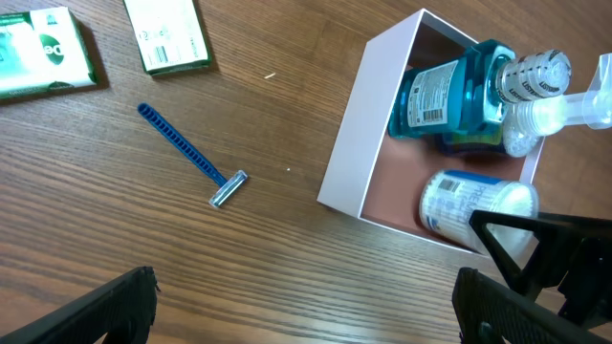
(1) Find: distance between gripper tips and the blue razor @ (228, 185). A rough figure will do. Tell me briefly.
Solution: My estimate: 219mm.
